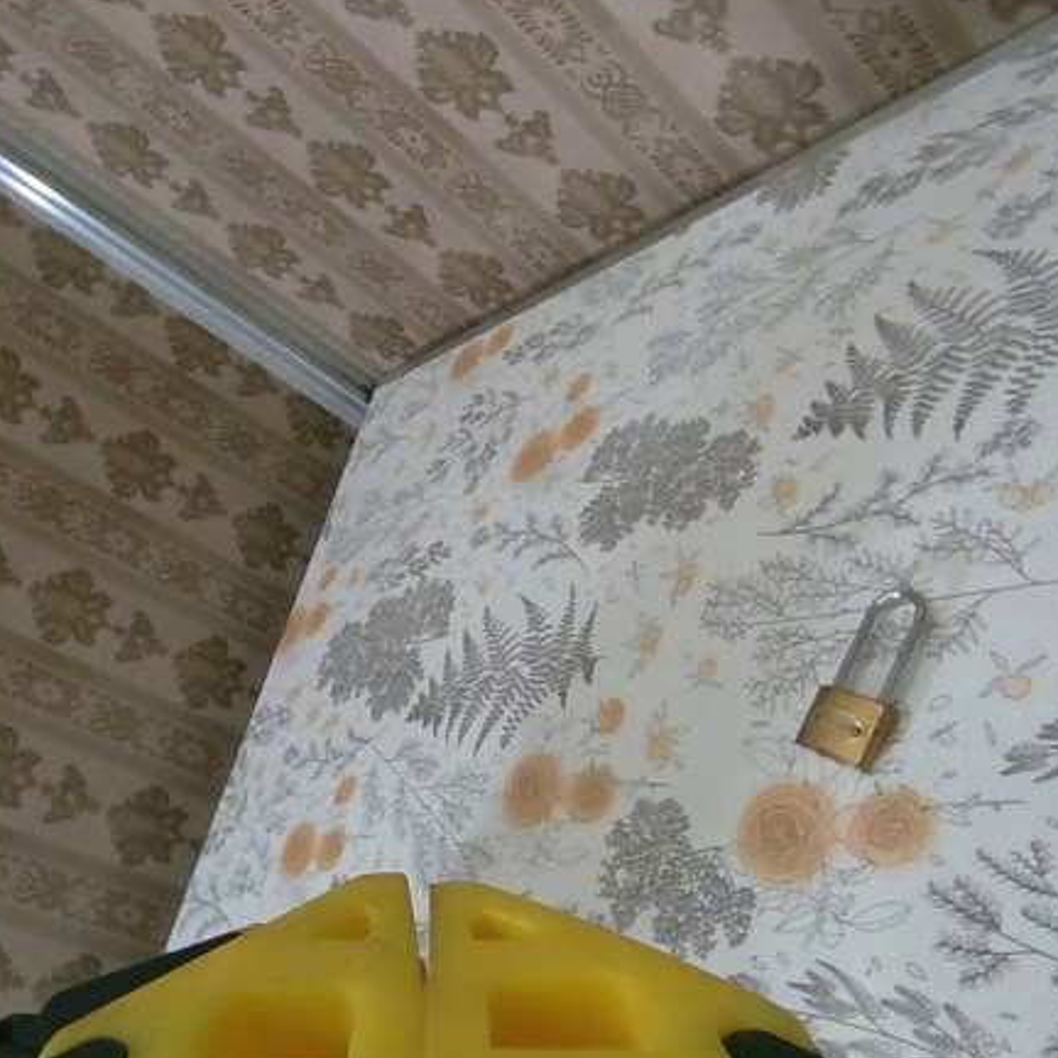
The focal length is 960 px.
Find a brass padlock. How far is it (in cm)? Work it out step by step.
Location: (848, 726)
Edge pixels: (833, 757), (915, 592)
Span in the image = sqrt((915 - 833)^2 + (757 - 592)^2) = 184 px
Physical span: about 7.2 cm
Depth = focal length * physical span / span in the image = 960 * 7.2 / 184 = 37.6 cm
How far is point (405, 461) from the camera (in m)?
0.79
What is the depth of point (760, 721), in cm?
40.1
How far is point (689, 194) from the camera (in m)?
0.66
